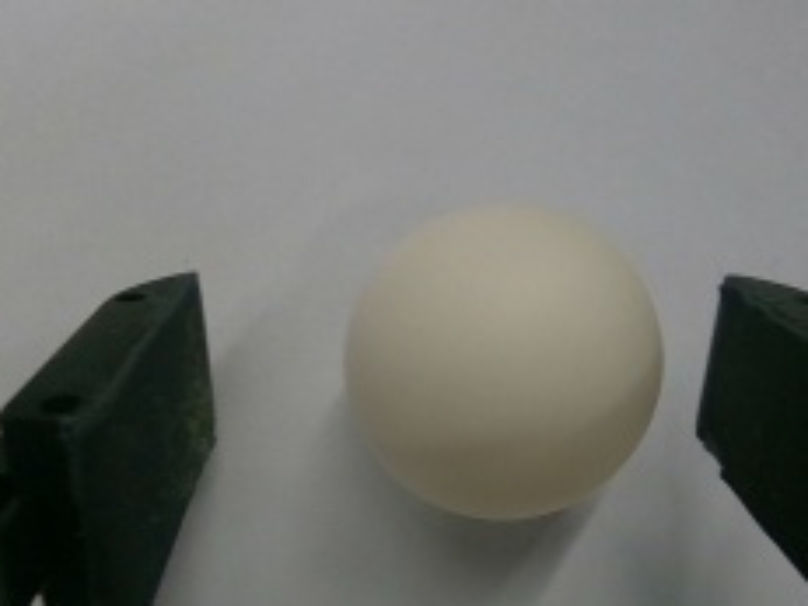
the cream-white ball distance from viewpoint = 3.2 in
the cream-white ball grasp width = 1.4 in
